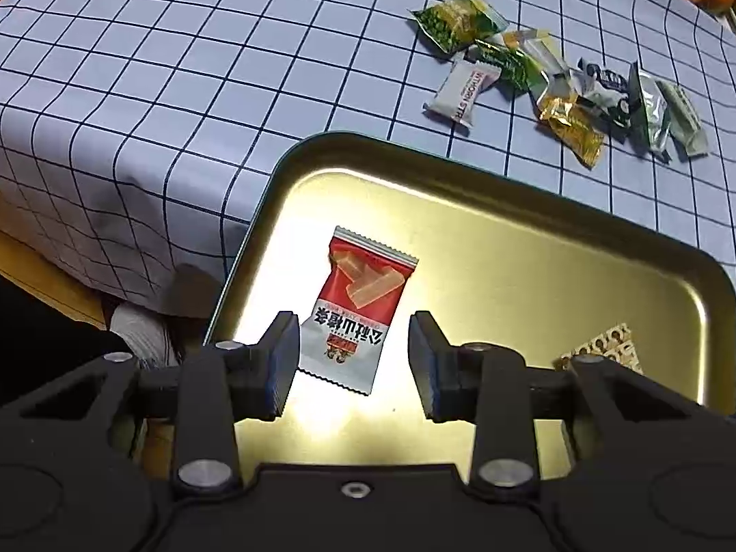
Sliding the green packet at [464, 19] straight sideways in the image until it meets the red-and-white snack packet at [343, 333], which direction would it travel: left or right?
Left.

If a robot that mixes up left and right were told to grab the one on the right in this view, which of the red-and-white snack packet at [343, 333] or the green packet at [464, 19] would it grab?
The red-and-white snack packet.

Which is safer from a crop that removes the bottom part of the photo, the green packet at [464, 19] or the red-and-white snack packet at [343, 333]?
The green packet.

